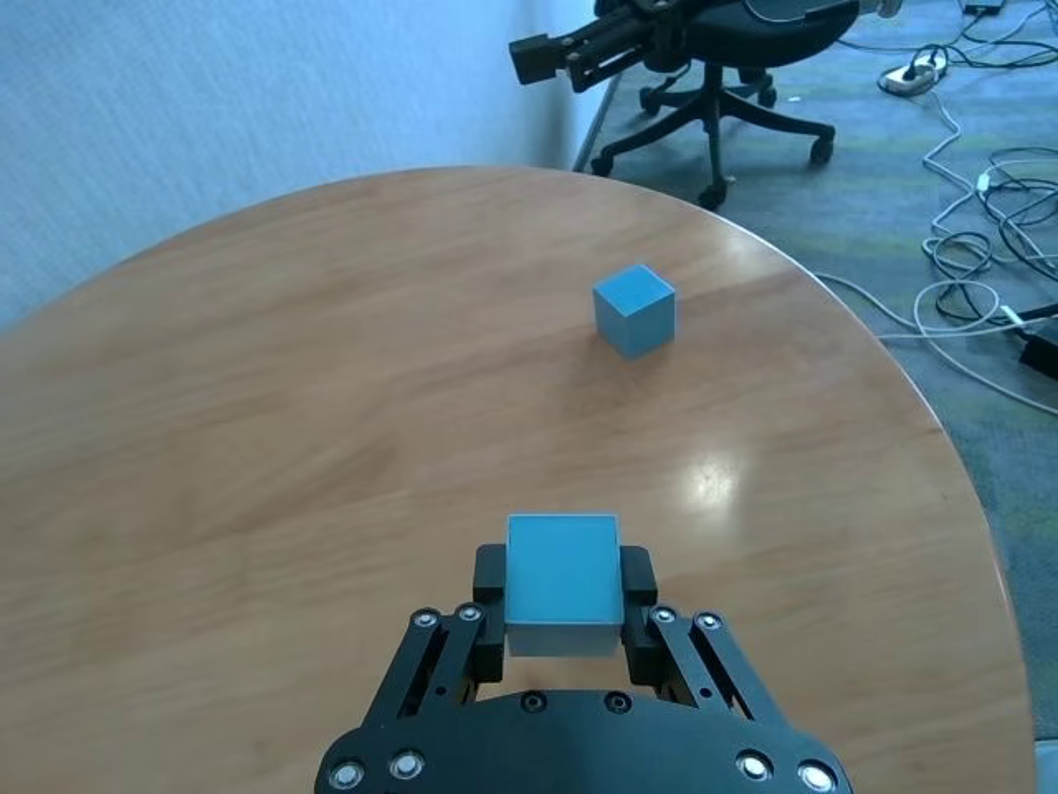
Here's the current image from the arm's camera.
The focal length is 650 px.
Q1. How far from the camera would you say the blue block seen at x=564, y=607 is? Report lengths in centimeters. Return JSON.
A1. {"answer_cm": 16}

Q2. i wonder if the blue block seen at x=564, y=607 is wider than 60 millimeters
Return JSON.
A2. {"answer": false}

